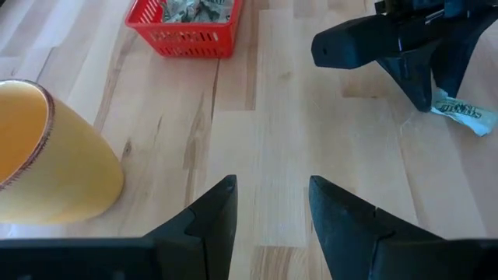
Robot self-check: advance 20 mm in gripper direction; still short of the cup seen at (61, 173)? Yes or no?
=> Yes
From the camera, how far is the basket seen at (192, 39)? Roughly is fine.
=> 261 mm
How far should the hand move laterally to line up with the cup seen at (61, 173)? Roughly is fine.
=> Left: 127 mm
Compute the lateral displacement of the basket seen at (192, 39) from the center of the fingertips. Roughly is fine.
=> Left: 72 mm
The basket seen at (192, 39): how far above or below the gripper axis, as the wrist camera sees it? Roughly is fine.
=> Up: 67 mm
